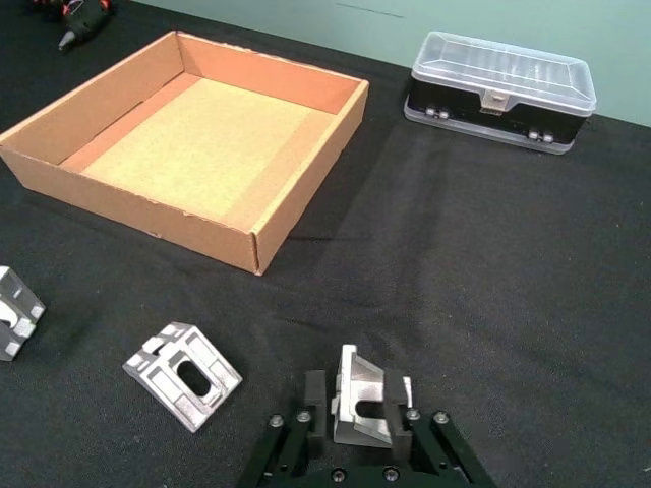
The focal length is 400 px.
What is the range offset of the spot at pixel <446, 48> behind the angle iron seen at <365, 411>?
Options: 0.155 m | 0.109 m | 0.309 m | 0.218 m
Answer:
0.218 m
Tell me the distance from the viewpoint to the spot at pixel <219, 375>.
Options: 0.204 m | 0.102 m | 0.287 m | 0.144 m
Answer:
0.204 m
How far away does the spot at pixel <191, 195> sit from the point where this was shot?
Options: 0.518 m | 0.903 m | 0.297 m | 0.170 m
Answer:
0.297 m
